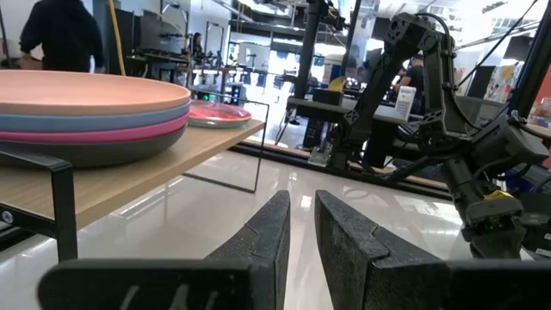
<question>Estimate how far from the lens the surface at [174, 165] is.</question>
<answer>Looking through the camera, the surface at [174, 165] is about 10.6in away.</answer>
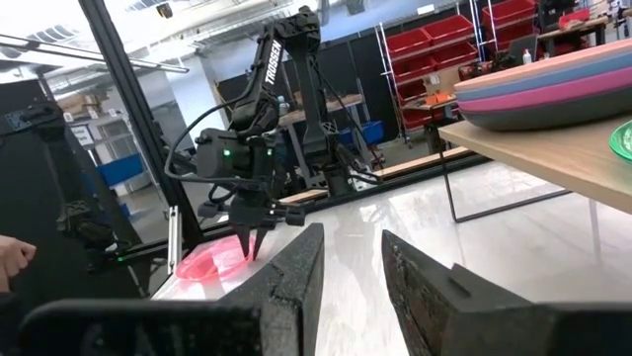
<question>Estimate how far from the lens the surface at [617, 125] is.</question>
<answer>Looking through the camera, the surface at [617, 125] is about 9.8in away.</answer>
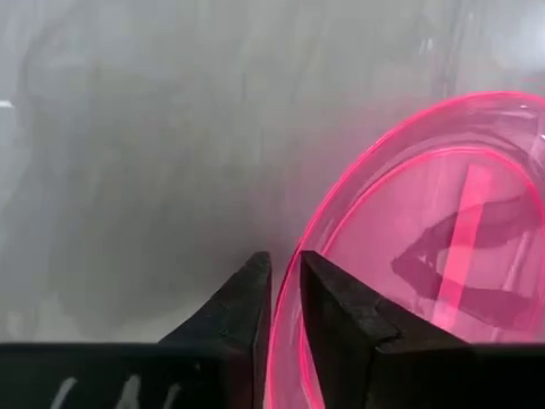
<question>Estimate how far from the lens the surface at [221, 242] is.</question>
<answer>Looking through the camera, the surface at [221, 242] is about 4.4in away.</answer>
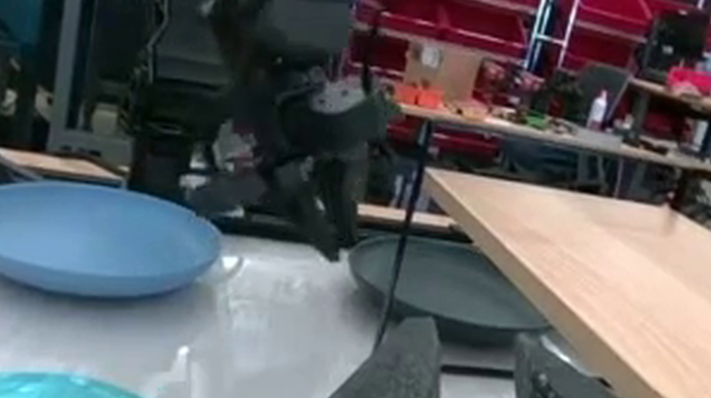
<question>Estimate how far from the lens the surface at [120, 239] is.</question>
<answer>Looking through the camera, the surface at [120, 239] is about 24.8in away.</answer>
